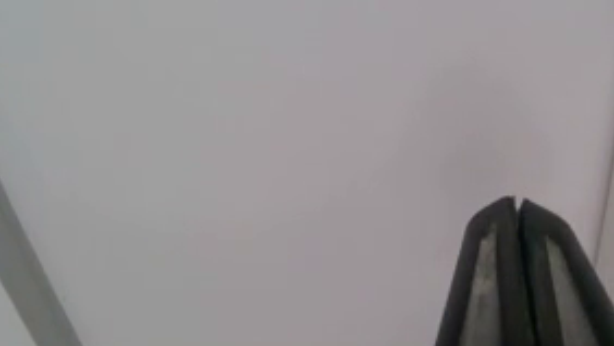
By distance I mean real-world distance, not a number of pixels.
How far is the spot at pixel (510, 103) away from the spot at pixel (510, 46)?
5 cm
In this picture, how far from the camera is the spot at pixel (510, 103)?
63 cm
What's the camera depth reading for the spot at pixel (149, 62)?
65 cm
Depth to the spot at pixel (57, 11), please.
64 cm
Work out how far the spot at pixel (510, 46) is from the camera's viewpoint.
60 cm
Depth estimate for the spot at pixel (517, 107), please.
63 cm
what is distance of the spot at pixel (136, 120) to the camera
68 cm
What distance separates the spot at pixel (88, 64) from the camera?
66 cm
